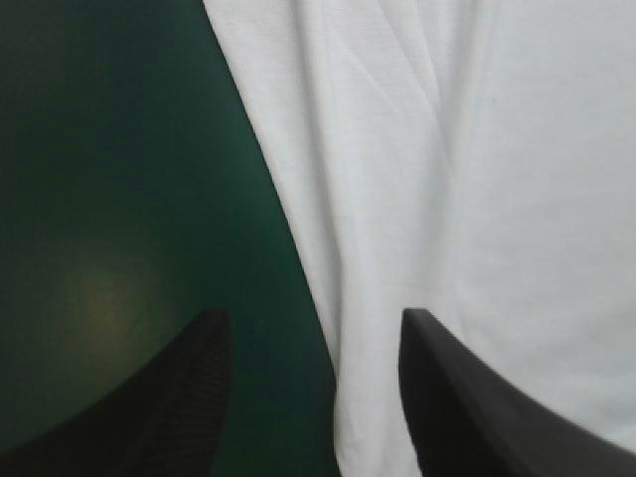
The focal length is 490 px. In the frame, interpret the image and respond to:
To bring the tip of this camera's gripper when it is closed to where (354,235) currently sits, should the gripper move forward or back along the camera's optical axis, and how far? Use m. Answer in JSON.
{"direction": "forward", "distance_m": 0.164}

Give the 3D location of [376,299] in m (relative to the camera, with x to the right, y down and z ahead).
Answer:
(0.036, 0.049, 0.283)

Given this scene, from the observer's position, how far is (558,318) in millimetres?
287

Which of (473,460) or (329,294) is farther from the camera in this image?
(329,294)

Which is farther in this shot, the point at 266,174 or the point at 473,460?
the point at 266,174

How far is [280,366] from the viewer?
28.4cm

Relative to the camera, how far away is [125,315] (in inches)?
11.03

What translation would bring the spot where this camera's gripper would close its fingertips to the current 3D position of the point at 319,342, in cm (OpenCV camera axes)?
(0.2, 4.3, 16.4)

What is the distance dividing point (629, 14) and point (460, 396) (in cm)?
30.4

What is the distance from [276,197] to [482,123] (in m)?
0.127

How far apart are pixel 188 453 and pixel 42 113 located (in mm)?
255

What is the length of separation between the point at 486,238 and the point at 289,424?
0.156m

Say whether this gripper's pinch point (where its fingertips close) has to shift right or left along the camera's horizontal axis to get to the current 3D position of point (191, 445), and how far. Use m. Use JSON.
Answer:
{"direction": "left", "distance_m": 0.023}

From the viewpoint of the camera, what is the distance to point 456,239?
285 mm

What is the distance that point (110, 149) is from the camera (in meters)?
0.281

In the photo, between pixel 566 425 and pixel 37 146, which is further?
pixel 37 146

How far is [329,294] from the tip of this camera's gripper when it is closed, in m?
0.163

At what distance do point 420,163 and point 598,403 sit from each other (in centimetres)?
17.4

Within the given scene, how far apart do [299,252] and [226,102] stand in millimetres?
97

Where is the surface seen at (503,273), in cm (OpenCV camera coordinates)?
(10.9, 3.5, 28.5)

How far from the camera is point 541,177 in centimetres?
28.6

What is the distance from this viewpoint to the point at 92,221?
280mm

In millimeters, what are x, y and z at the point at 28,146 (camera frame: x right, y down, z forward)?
(-161, -38, 281)

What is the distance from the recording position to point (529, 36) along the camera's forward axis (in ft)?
0.943

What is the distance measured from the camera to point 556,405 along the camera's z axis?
286mm
